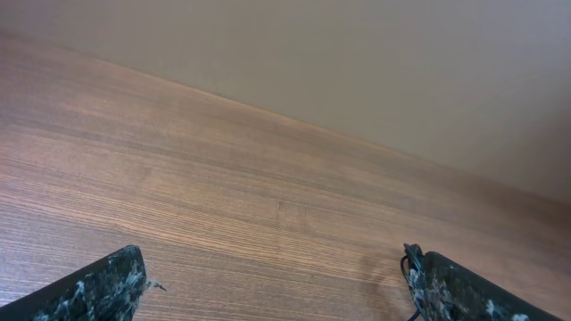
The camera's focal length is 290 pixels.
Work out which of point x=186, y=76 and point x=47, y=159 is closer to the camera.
point x=47, y=159
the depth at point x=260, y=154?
46.4 centimeters
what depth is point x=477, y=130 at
66.6 centimeters
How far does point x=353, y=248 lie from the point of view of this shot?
35.9 centimeters
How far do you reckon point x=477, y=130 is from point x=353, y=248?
50.6 centimeters
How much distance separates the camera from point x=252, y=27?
52.7 centimeters
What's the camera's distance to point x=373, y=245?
37.7 centimeters
